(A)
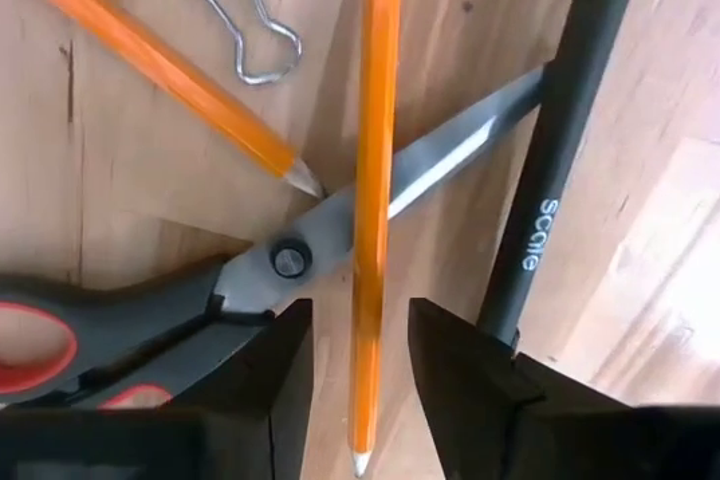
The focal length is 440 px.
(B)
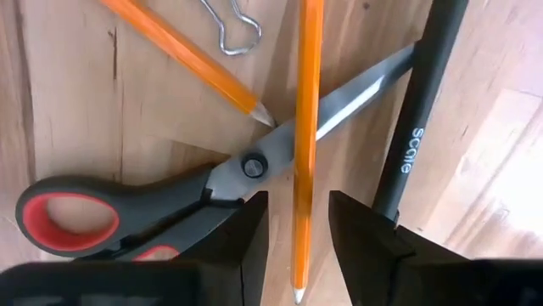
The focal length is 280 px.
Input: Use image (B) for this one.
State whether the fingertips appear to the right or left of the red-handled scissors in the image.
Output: right
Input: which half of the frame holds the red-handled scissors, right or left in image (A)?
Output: left
